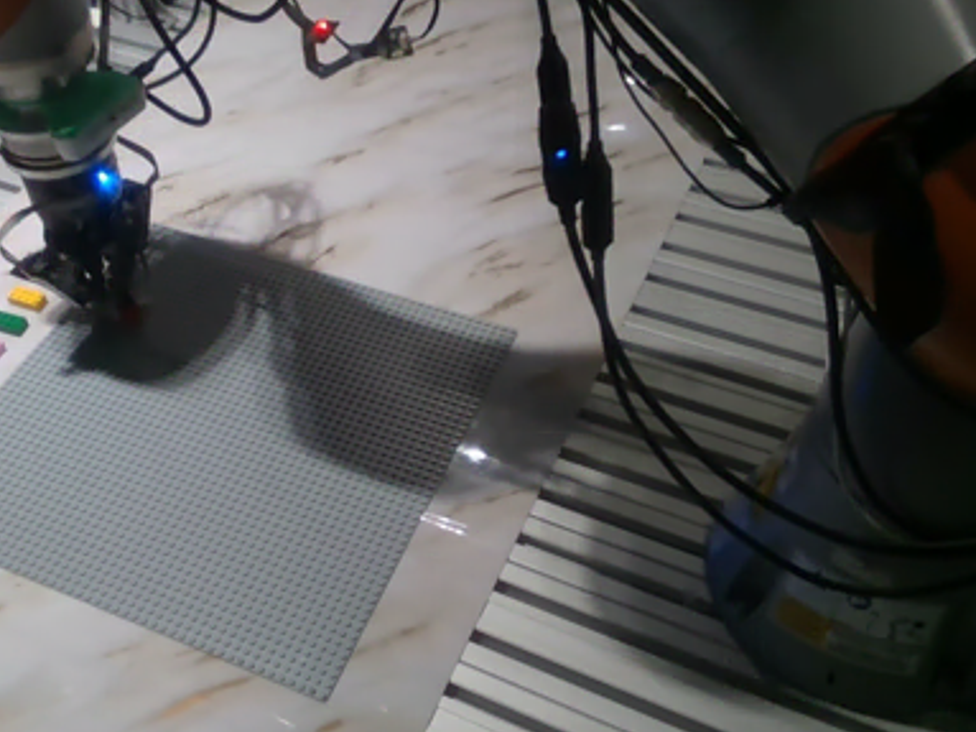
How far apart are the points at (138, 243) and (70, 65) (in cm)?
21.5
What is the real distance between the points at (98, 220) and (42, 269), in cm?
6.4
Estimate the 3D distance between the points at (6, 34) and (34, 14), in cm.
2.3
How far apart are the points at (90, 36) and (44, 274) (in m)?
0.193
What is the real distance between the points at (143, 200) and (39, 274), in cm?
11.8
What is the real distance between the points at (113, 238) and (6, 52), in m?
0.215
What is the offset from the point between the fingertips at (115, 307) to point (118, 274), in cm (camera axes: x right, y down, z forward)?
0.6, -2.8, -1.6
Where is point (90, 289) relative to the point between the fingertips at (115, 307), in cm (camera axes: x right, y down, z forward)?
-1.1, -1.2, -5.2
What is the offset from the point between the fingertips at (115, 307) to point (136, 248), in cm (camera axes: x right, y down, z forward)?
2.2, -4.9, -2.4
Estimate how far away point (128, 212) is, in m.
1.003
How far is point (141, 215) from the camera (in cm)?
99.8
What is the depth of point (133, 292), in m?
1.029
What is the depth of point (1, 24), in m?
0.771
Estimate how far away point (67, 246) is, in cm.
93.8
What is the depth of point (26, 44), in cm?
78.9
